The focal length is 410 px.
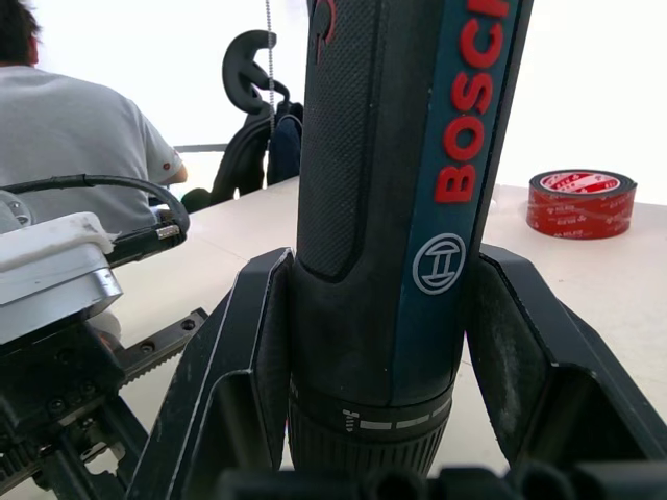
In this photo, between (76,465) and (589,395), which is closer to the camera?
(589,395)

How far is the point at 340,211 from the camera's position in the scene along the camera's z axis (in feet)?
0.23

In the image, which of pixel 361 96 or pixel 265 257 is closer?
pixel 361 96

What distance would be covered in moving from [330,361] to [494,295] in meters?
0.03

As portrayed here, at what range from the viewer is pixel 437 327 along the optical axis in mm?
75

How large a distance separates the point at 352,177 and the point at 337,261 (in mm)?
15

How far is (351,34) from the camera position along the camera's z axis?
0.06m

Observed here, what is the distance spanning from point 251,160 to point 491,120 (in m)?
0.88

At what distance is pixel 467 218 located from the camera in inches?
2.73

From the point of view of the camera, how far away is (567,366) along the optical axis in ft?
0.19

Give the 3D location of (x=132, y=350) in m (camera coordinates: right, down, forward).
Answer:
(-0.083, 0.043, 0.168)

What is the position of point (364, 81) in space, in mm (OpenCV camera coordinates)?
(5, -25, 63)

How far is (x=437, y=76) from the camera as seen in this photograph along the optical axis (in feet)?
0.20

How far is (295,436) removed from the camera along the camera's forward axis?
95 mm

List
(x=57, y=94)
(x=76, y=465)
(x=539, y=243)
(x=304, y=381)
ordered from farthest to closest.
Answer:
(x=57, y=94) > (x=539, y=243) > (x=76, y=465) > (x=304, y=381)

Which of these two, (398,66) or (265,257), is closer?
(398,66)

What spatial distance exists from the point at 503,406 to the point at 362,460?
33 mm

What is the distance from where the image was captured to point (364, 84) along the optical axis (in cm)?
6.3

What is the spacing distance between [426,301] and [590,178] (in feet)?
1.64

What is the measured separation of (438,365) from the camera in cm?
7.9

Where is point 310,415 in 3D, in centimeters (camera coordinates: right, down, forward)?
(-0.5, 3.6, 8.8)

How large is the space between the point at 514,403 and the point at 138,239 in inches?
3.47

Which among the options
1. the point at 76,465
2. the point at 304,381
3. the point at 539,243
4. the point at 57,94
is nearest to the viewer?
the point at 304,381
